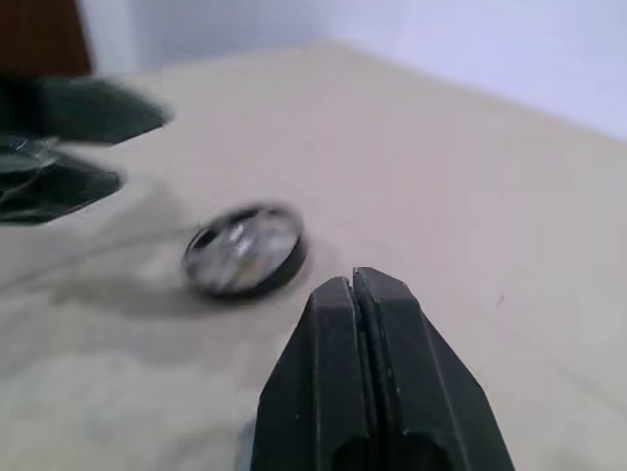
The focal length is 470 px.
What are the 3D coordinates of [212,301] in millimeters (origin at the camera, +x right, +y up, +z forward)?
(-58, -38, 268)

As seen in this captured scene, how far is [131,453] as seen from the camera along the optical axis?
196mm

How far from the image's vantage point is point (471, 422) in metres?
0.061

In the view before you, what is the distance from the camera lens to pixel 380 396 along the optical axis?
6.3cm

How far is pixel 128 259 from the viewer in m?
0.297

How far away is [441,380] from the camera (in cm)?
6.5

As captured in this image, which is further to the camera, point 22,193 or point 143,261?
point 143,261

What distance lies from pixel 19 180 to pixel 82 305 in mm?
133

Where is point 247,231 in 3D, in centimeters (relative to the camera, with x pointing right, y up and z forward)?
(-4.3, 0.2, 30.5)

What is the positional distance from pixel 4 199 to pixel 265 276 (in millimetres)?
145

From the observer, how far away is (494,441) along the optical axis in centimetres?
6.0

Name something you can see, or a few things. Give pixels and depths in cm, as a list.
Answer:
- rotor (246, 249): 29.3 cm

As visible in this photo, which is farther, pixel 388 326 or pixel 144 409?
pixel 144 409

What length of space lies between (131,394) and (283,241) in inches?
4.90

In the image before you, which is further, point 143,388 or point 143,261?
point 143,261

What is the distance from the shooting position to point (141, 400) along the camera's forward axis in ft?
0.713

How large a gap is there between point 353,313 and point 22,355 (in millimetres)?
232

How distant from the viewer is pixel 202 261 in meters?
0.286
